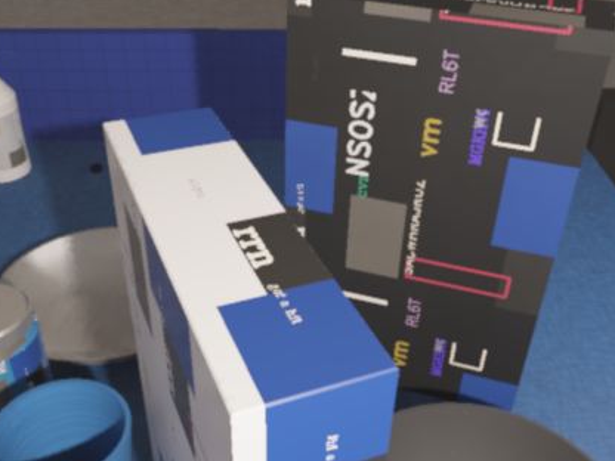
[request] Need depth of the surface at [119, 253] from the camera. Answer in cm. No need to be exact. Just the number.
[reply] 72
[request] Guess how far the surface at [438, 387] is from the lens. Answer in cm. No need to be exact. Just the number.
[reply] 59
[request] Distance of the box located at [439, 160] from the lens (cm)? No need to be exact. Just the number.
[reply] 49
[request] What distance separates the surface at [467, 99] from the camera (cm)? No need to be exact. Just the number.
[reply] 46
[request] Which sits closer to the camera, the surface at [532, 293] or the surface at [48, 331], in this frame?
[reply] surface at [532, 293]
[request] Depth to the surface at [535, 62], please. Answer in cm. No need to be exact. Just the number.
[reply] 44
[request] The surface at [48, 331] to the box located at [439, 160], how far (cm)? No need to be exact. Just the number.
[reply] 37
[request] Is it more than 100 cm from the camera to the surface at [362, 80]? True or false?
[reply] false
